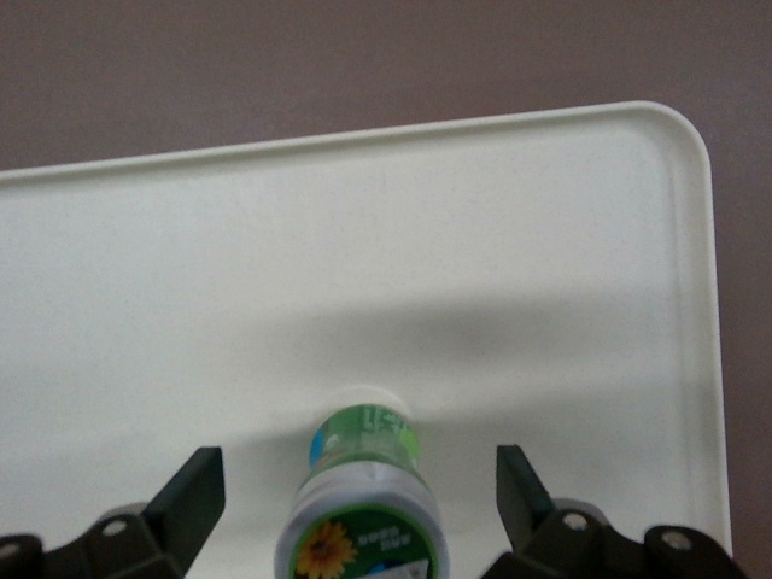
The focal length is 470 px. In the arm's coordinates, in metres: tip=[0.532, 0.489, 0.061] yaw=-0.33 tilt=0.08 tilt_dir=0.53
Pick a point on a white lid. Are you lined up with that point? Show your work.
White lid: pixel (363, 508)
Where the gripper would land: (362, 449)
Offset right in the picture ≈ 0.000 m
Offset up in the picture ≈ -0.010 m
Picture right, in the arm's axes = (cos(yaw), sin(yaw)) = (cos(-0.33), sin(-0.33)) = (0.946, -0.324)
Picture up, in the arm's axes = (-sin(yaw), cos(yaw)) = (0.324, 0.946)
Move = offset right × picture right + offset up × picture up = 0.000 × (0.946, -0.324) + (-0.010) × (0.324, 0.946) = (-0.003, -0.009) m
Target = tip + move = (0.532, 0.489) + (-0.003, -0.009) = (0.529, 0.480) m
Distance to move = √((-0.003)² + (-0.009)²) = 0.009 m
Lined up (within 0.02 m)? 0.009 < 0.02, so yes
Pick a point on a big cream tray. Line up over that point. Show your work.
Big cream tray: pixel (579, 241)
Where the gripper would land: (362, 449)
Offset right in the picture ≈ 0.105 m
Offset up in the picture ≈ 0.070 m
Picture right, in the arm's axes = (cos(yaw), sin(yaw)) = (cos(-0.33), sin(-0.33)) = (0.946, -0.324)
Picture up, in the arm's axes = (-sin(yaw), cos(yaw)) = (0.324, 0.946)
Move = offset right × picture right + offset up × picture up = 0.105 × (0.946, -0.324) + 0.070 × (0.324, 0.946) = (0.122, 0.032) m
Target = tip + move = (0.532, 0.489) + (0.122, 0.032) = (0.654, 0.521) m
Distance to move = √(0.122² + 0.032²) = 0.126 m
Already lined up (within 0.02 m)? 0.126 ≥ 0.02, so no
